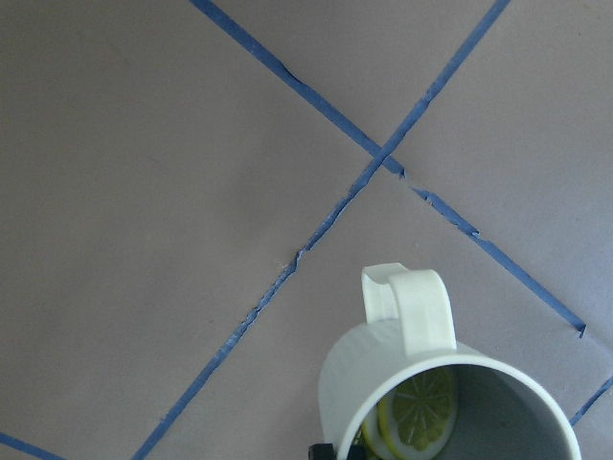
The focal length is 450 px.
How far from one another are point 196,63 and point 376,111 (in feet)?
0.48

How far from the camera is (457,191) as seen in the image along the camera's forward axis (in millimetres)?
401

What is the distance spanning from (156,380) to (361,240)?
224 mm

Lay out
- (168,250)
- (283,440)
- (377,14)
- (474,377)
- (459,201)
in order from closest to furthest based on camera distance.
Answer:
(474,377) < (377,14) < (168,250) < (459,201) < (283,440)

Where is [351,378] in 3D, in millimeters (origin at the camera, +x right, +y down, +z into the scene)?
(18, 61, 187)

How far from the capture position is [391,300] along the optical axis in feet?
0.67

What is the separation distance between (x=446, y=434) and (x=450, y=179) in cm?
23.8

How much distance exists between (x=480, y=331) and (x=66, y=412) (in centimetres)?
39.9

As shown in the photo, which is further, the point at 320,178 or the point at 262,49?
the point at 320,178

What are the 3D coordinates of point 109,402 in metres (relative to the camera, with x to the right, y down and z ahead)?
(-0.178, 0.154, 0.401)

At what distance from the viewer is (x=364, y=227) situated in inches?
15.56

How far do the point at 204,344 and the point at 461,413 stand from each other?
24.9cm

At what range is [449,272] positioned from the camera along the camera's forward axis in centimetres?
42.6

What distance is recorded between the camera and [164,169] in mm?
349

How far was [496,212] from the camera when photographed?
0.41m

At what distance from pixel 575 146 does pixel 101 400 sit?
489 millimetres

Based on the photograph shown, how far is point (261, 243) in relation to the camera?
0.38 meters

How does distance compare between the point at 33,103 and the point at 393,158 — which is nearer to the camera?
the point at 33,103

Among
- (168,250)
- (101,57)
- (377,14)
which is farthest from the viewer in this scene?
(168,250)

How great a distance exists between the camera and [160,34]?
32.1 cm

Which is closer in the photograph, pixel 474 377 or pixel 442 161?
pixel 474 377

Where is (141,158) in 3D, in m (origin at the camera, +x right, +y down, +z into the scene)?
(-0.128, -0.057, 0.344)

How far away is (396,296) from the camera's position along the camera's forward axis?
16.7cm
